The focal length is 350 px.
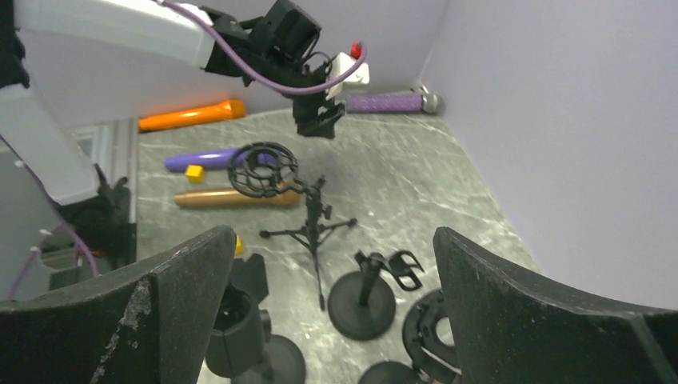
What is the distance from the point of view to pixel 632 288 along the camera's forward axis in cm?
50.1

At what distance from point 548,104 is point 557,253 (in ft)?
0.865

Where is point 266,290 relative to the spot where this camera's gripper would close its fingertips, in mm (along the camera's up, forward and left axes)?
(-71, 163, 65)

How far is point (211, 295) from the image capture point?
127mm

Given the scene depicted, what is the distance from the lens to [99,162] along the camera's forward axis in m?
0.709

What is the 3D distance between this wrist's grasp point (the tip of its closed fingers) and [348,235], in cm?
51.9

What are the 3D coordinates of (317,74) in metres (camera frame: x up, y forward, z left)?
(0.187, 0.557, 0.044)

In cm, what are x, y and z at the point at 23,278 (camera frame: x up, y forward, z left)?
(-14.4, 56.4, 52.8)

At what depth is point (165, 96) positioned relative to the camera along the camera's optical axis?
0.766 metres

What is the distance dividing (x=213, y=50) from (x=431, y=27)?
58.7 centimetres

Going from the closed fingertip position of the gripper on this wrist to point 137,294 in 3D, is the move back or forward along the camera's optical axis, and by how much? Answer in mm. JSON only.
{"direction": "back", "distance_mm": 66}

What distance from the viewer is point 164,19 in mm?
385

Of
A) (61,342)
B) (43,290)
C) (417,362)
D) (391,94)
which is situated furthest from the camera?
(391,94)

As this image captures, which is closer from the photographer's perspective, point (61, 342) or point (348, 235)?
point (61, 342)

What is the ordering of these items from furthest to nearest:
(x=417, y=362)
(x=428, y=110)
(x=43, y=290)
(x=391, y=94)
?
1. (x=391, y=94)
2. (x=428, y=110)
3. (x=43, y=290)
4. (x=417, y=362)

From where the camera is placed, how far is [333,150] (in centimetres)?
78.4

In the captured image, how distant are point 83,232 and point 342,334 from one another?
1.436 feet

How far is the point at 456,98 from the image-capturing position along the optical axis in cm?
81.9

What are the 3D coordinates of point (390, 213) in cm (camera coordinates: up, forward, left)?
(-4.6, 70.0, -9.1)

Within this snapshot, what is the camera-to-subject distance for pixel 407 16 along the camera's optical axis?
2.582 feet

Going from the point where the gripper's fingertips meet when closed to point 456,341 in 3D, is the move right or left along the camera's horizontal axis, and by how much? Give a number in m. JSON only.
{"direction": "right", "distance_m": 0.044}

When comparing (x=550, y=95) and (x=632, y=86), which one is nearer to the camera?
(x=632, y=86)

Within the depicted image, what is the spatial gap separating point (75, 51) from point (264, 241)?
494 mm

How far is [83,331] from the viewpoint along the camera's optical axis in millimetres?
66

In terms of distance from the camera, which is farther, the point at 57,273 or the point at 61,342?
the point at 57,273

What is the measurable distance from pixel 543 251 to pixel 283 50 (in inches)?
22.76

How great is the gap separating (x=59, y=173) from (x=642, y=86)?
2.534 feet
